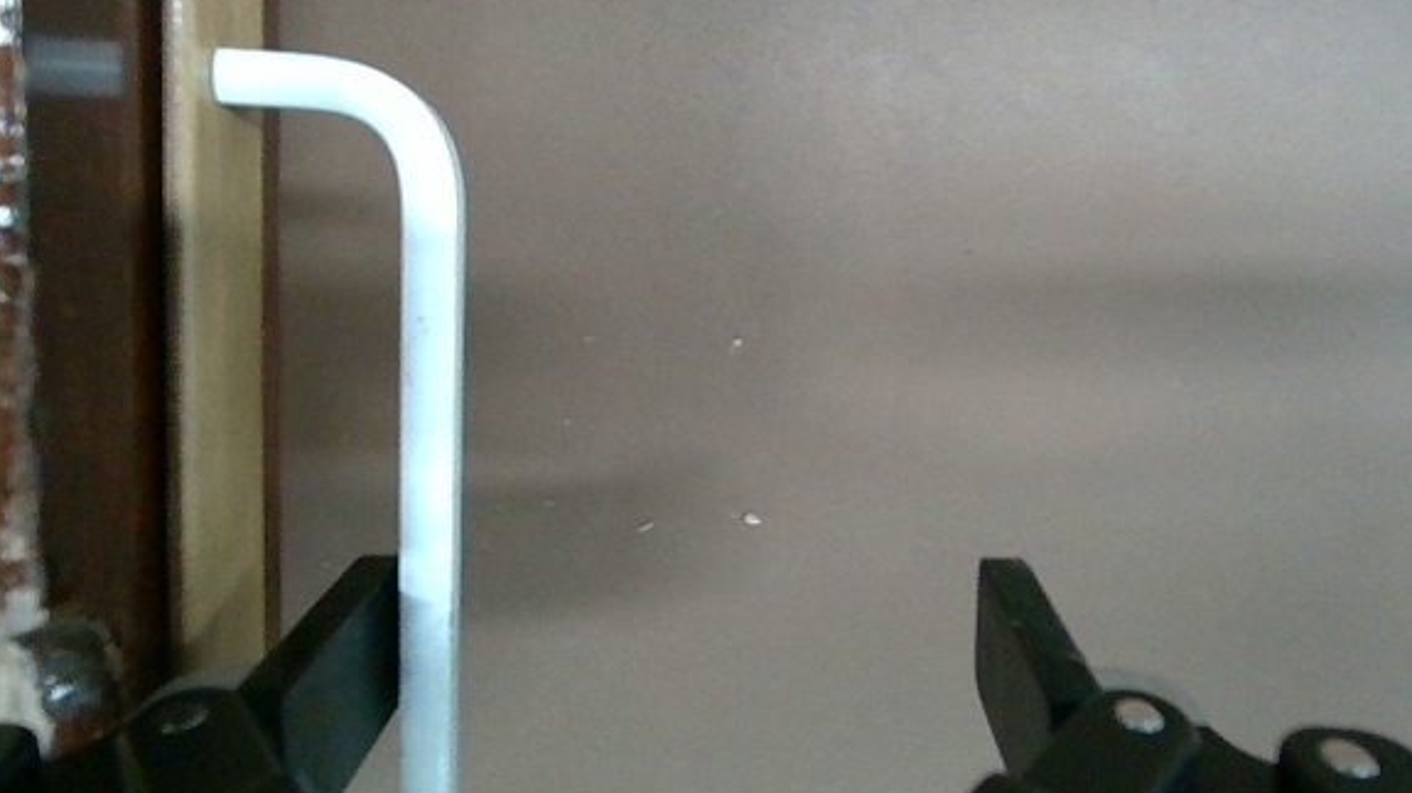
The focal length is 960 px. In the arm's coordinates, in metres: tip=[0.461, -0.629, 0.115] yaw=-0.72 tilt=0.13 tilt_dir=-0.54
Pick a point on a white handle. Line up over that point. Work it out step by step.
White handle: pixel (428, 408)
Spot straight below the gripper: (673, 450)
Error right in the image ≈ -0.037 m
Error up in the image ≈ 0.046 m
Image right, in the arm's axes = (cos(yaw), sin(yaw)) = (cos(-0.72), sin(-0.72)) = (0.752, -0.659)
Image up, in the arm's axes = (-sin(yaw), cos(yaw)) = (0.659, 0.752)
Move = error right × image right + error up × image up = -0.037 × (0.752, -0.659) + 0.046 × (0.659, 0.752) = (0.002, 0.059) m
New position = tip + move = (0.461, -0.629) + (0.002, 0.059) = (0.463, -0.570) m
Length of the move = √(0.002² + 0.059²) = 0.059 m
Already lined up (within 0.02 m)? 0.059 ≥ 0.02, so no
